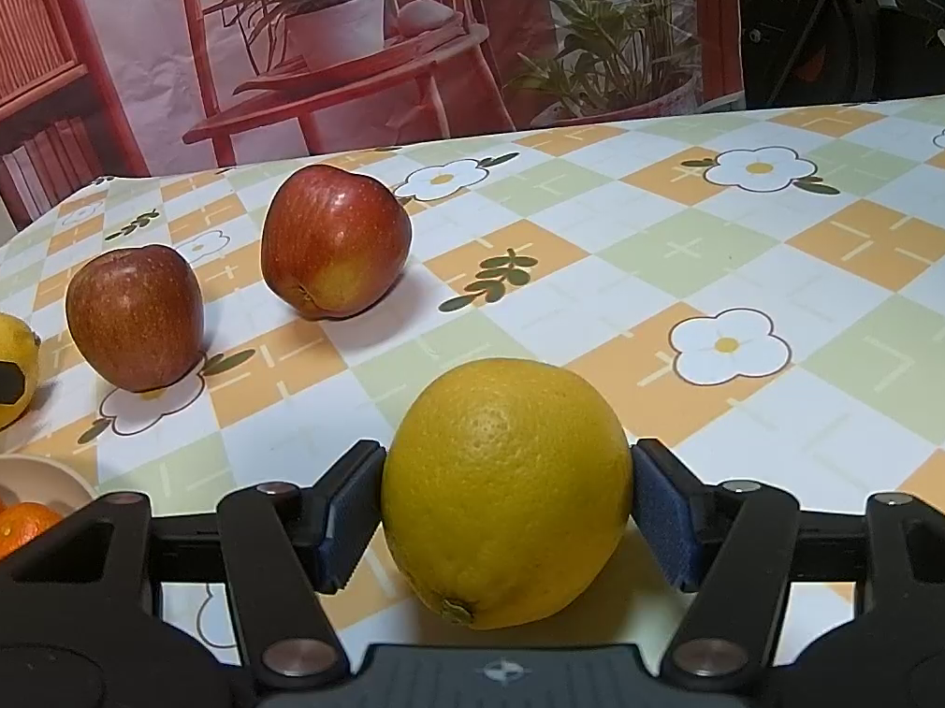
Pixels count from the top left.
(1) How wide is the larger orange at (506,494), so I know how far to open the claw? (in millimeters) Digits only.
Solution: 47
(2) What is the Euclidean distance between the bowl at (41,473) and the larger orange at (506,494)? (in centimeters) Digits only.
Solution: 18.4
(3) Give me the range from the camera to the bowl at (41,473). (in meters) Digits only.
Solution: 0.199
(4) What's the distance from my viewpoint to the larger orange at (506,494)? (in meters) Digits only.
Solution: 0.115
